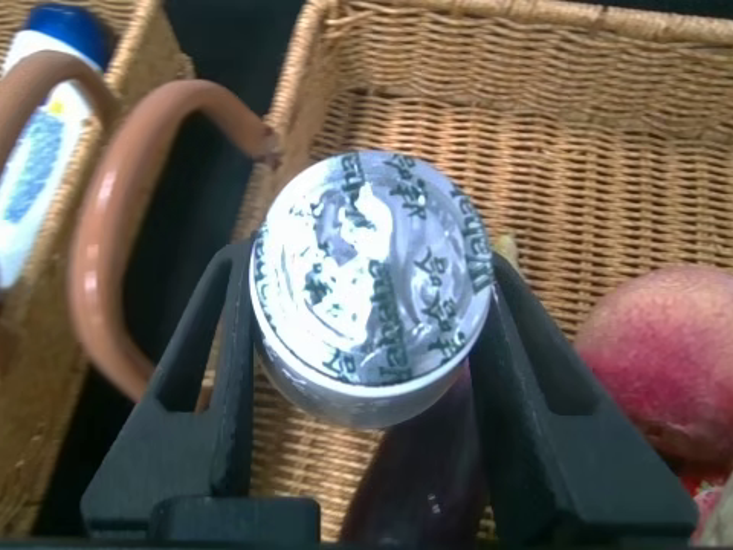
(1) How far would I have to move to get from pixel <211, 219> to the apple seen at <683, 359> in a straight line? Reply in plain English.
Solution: Between pixel <211, 219> and the apple seen at <683, 359>, the distance is 21.9 cm.
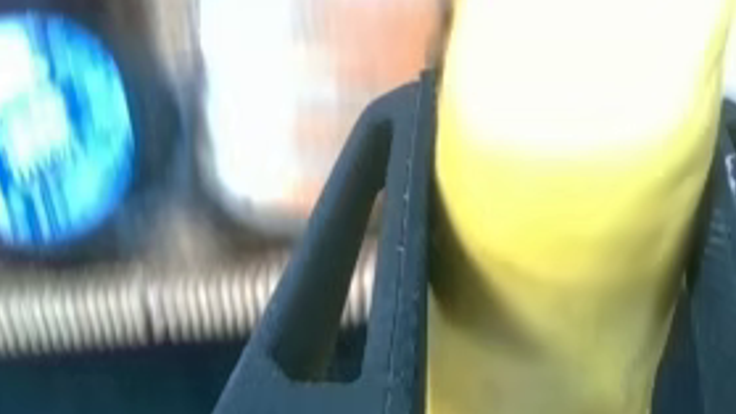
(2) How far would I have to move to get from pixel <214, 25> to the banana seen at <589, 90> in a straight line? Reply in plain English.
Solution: Between pixel <214, 25> and the banana seen at <589, 90>, the distance is 13.6 cm.
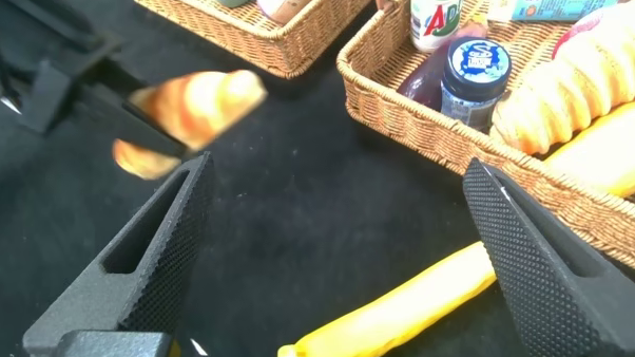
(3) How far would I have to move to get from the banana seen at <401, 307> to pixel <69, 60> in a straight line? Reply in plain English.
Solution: Between the banana seen at <401, 307> and pixel <69, 60>, the distance is 27.9 cm.
